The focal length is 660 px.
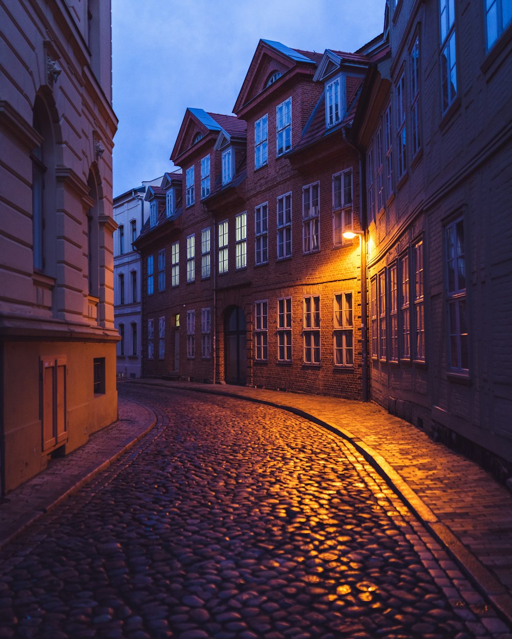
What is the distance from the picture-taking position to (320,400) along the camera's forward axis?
18.0m

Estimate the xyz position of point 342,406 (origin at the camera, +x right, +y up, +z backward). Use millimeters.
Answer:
(2107, -2107, -16094)

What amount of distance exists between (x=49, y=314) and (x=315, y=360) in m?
12.0

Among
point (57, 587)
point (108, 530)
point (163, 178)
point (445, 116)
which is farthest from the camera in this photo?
point (163, 178)

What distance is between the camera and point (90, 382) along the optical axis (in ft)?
36.5

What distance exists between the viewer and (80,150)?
35.3 feet

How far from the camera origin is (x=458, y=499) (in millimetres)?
6309

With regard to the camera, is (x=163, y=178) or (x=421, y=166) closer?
(x=421, y=166)

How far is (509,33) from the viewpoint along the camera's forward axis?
6629 millimetres

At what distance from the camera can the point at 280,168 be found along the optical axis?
72.5 ft

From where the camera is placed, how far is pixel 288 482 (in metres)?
7.48

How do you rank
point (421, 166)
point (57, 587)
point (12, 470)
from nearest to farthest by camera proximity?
point (57, 587) < point (12, 470) < point (421, 166)

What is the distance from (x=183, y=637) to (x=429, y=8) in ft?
32.3

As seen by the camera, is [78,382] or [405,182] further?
[405,182]

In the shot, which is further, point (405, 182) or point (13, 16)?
point (405, 182)

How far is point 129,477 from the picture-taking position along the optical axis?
8016 millimetres

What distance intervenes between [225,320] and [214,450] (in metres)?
16.9

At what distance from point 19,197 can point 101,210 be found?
17.1 ft

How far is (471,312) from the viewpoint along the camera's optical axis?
8.16m

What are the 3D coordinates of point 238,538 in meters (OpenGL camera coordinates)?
(-0.14, -1.77, -5.35)

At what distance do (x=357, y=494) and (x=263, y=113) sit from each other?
62.7 ft

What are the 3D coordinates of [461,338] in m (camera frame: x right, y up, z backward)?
(2.74, -0.25, -8.87)

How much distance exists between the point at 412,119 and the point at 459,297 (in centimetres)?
434
